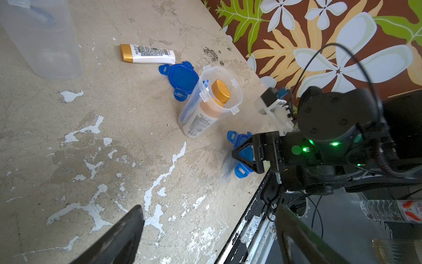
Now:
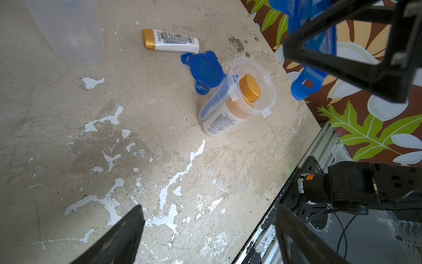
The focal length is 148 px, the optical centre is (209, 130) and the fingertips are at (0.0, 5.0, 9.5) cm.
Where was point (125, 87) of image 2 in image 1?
[105, 98]
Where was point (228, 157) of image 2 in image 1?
[209, 156]
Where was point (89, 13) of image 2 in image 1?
[66, 31]
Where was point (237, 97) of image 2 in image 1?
[208, 98]
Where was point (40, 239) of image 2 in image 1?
[22, 251]
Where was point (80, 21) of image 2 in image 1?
[58, 39]
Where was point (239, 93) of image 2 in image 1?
[209, 95]
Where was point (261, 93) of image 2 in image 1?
[231, 94]
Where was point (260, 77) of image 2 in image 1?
[229, 80]
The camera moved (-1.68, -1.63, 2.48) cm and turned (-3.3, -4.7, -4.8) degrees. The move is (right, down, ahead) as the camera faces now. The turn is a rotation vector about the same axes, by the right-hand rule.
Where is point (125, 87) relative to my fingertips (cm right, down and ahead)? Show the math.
Same point in image 1: (105, 98)
Lens distortion: small
Without the rotation = (105, 98) rotated by (3.3, 4.7, 4.8) degrees = (124, 83)
Shift in y = 83 - 87 = -4 px, too small to triangulate
Depth by eye: about 27.1 cm
Right of the camera: about -15.4 cm
Down from the camera: about -7.4 cm
From the fingertips = (right, down, depth) - fingertips = (-15.4, -7.4, 27.1) - (0.0, 5.0, 9.5) = (-15.4, -12.4, 17.6) cm
Would the fingertips close on that exact spot? no
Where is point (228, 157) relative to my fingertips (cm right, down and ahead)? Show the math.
Same point in image 1: (209, 156)
Lens distortion: small
Without the rotation = (209, 156) rotated by (3.3, 4.7, 4.8) degrees = (219, 148)
Shift in x = 219 - 228 = -9 px, too small to triangulate
Depth by eye: about 32.3 cm
Right of the camera: about 4.0 cm
Down from the camera: about 5.5 cm
From the fingertips = (right, down, depth) - fingertips = (4.0, 5.5, 32.3) - (0.0, 5.0, 9.5) = (4.0, 0.5, 22.8) cm
Would the fingertips close on that exact spot? no
